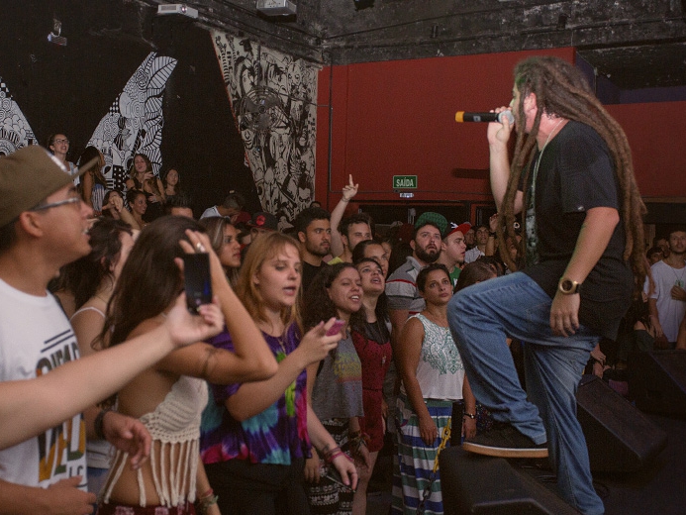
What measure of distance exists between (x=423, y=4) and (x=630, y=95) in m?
4.41

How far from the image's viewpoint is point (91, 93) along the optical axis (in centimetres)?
804

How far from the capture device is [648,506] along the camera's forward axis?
3836mm

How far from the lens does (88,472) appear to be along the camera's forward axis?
8.26 ft

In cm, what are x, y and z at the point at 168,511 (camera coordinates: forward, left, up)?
(193, 46, -67)

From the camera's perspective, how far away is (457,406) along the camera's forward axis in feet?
14.0

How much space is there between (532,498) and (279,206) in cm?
905

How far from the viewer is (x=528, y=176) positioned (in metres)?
2.75

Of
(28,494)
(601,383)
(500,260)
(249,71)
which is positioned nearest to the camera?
(28,494)

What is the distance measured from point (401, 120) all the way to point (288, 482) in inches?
383

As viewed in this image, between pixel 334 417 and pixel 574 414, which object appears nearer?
pixel 574 414

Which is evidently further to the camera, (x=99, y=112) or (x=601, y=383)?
(x=99, y=112)

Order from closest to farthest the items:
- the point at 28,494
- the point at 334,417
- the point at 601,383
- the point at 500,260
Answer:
the point at 28,494, the point at 334,417, the point at 601,383, the point at 500,260

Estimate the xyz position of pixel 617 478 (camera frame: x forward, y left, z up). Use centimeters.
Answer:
(435, -164, -132)

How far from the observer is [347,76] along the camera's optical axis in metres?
11.9

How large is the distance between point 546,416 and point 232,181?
8.04m

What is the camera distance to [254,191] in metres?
10.6

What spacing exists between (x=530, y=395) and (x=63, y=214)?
1879 mm

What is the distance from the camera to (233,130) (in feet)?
33.4

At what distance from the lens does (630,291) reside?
2593 mm

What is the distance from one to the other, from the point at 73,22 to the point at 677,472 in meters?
7.10

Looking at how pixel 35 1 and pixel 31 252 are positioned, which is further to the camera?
pixel 35 1

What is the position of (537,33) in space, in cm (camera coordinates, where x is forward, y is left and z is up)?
(1067, -284, 328)
